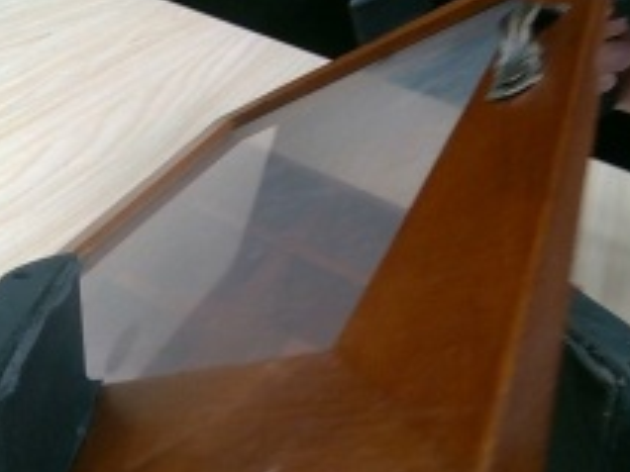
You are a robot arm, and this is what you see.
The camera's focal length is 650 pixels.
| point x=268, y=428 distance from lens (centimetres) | 7 |
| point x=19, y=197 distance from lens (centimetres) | 35 |
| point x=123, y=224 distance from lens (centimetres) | 27 |
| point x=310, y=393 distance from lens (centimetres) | 7 |
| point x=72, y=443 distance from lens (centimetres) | 8 |
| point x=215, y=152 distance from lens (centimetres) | 32 |
